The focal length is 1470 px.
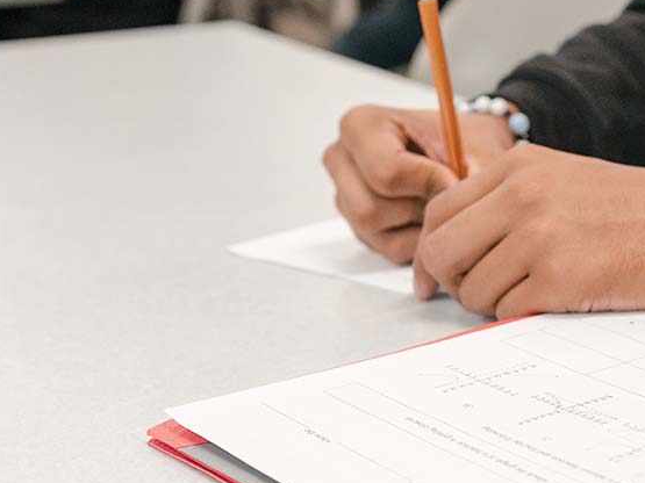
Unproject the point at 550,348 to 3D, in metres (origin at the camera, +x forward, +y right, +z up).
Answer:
(0.63, 0.09, -0.05)

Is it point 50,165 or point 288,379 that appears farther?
point 50,165

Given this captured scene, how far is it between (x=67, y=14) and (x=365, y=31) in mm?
573

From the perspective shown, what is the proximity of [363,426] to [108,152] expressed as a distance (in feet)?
1.92

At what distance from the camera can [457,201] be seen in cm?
71

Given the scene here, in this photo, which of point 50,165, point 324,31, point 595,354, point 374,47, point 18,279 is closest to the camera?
point 595,354

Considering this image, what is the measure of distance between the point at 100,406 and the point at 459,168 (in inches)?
11.0

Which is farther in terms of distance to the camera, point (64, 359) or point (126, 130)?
point (126, 130)

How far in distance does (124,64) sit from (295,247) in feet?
2.29

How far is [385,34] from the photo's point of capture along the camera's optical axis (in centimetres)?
279

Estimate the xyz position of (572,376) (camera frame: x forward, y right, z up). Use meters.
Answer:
(0.60, 0.10, -0.05)

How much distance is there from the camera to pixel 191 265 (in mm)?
811

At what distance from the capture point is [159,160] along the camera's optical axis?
3.49ft

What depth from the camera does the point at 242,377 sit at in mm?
637

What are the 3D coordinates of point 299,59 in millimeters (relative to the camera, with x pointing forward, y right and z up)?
(1486, -24, 183)

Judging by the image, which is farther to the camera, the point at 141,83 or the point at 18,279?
the point at 141,83

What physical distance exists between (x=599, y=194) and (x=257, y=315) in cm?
17

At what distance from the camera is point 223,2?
12.0 feet

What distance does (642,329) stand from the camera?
659 mm

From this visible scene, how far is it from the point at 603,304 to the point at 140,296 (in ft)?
0.76

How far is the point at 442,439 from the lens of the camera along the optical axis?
537mm

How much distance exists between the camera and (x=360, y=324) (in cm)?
71

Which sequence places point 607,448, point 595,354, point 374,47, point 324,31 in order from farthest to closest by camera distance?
point 324,31 → point 374,47 → point 595,354 → point 607,448
